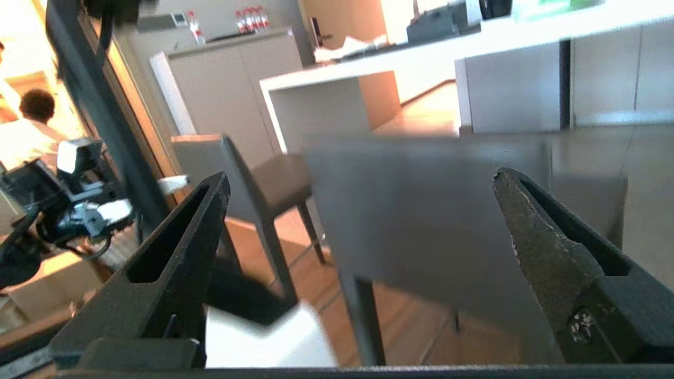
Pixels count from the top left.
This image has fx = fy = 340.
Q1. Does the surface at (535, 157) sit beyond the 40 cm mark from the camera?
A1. Nope.

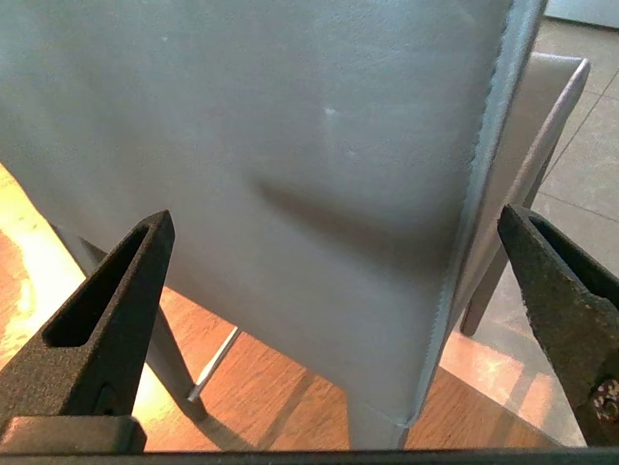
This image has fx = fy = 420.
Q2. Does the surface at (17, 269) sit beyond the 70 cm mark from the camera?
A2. Yep.

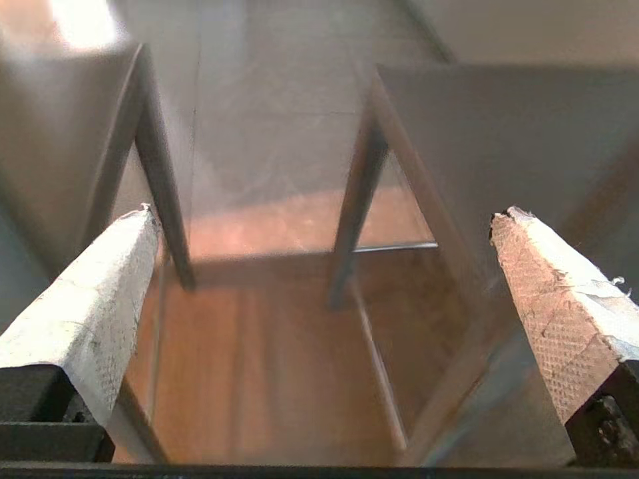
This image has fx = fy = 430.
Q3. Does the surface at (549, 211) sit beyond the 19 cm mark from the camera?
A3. Yep.

